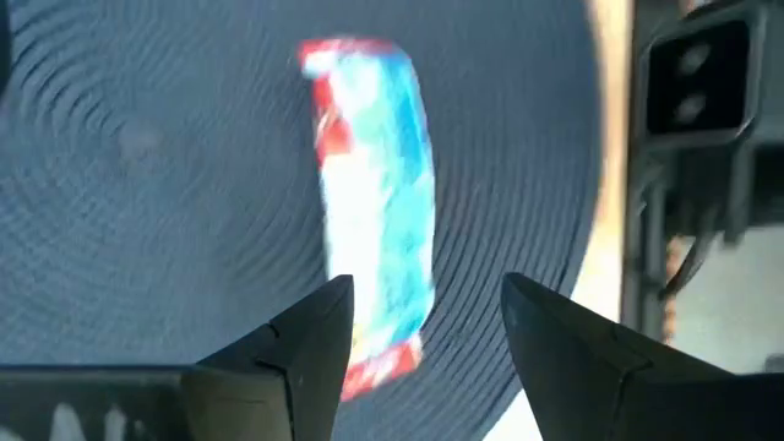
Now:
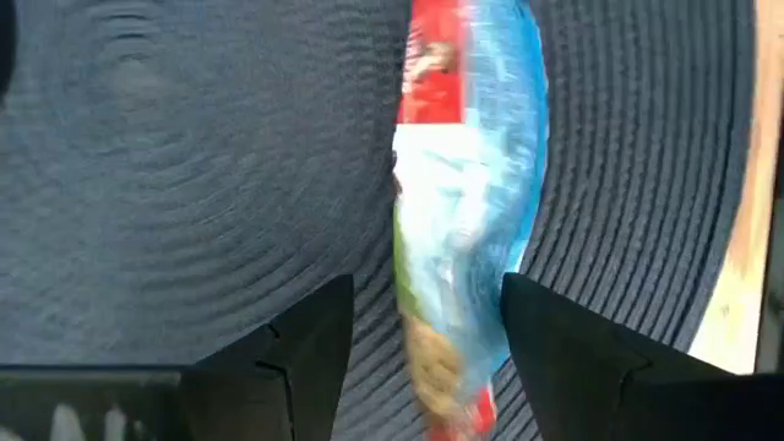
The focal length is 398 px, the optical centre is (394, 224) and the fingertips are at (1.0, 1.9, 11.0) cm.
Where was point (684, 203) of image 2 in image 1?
[554, 205]
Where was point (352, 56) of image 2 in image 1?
[277, 113]
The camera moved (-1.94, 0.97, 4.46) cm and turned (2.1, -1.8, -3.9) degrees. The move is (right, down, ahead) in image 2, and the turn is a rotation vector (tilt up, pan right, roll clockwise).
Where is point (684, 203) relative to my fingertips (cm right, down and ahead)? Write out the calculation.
In image 1: (554, 205)
Lens distortion: small
Without the rotation = (554, 205) rotated by (-2.1, 1.8, 3.9) degrees = (569, 231)
Disparity in x = 569 - 684 = -115 px
Pixels from centre = 569 - 394 = 175 px
Depth = (focal length * move right - pixels from centre * move ahead) / disparity = (398 * (-1.94) - 175 * 4.46) / (-115) = (-772.12 - 780.5) / (-115) = -1552.62 / (-115) = 13.5 cm
Right of the camera = (x - centre x) * depth / focal length = (684 - 394) * 13.5 / 398 = 9.8 cm
Down from the camera = (y - centre y) * depth / focal length = (203 - 224) * 13.5 / 398 = -0.7 cm
Offset = (right, down, depth) - fingertips = (9.8, -0.7, 13.5) - (1.0, 1.9, 11.0) = (8.8, -2.6, 2.5) cm
Between the fingers? no
